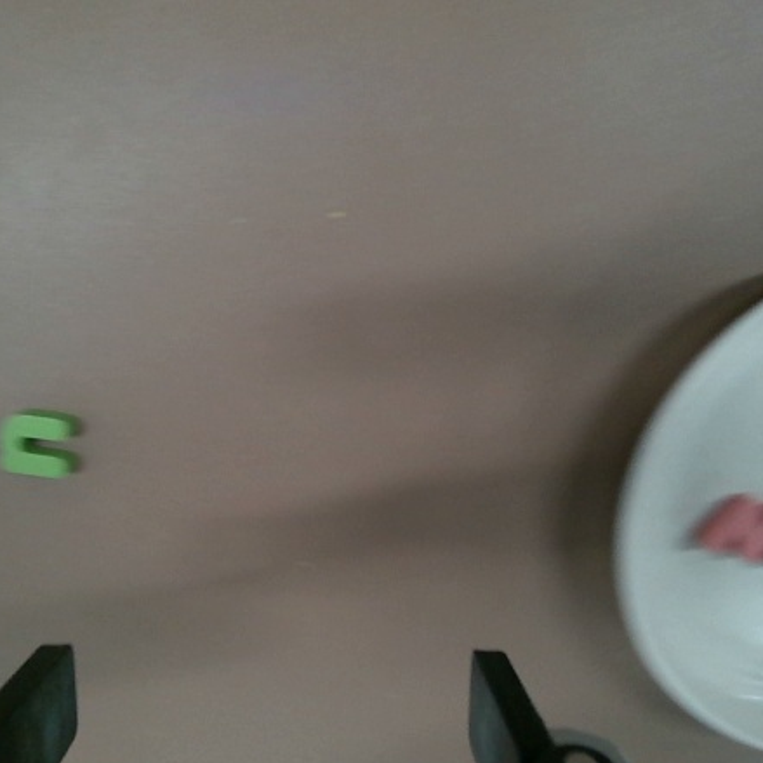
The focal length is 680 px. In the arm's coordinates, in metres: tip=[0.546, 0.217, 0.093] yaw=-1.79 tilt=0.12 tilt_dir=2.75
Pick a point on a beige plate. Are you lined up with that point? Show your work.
Beige plate: pixel (701, 643)
Where the gripper would land: (296, 515)
Error right in the image ~ 0.157 m
Error up in the image ~ -0.051 m
Image right, in the arm's axes = (cos(yaw), sin(yaw)) = (cos(-1.79), sin(-1.79)) = (-0.217, -0.976)
Image up, in the arm's axes = (-sin(yaw), cos(yaw)) = (0.976, -0.217)
Move = error right * image right + error up * image up = 0.157 * (-0.217, -0.976) + (-0.051) * (0.976, -0.217) = (-0.084, -0.142) m
Target = tip + move = (0.546, 0.217) + (-0.084, -0.142) = (0.462, 0.075) m
Length of the move = sqrt((-0.084)**2 + (-0.142)**2) = 0.165 m
Lined up (within 0.02 m)? 0.165 >= 0.02, so no
